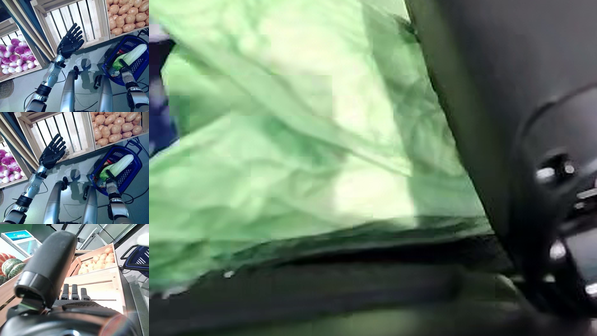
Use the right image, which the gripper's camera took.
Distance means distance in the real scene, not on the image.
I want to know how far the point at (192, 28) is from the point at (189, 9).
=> Around 0.5 cm.
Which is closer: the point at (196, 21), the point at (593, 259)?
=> The point at (593, 259).
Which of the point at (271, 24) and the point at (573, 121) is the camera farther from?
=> The point at (271, 24).
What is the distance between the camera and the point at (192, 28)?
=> Around 9.2 cm.
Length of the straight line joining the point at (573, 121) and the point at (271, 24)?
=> Around 7.4 cm.
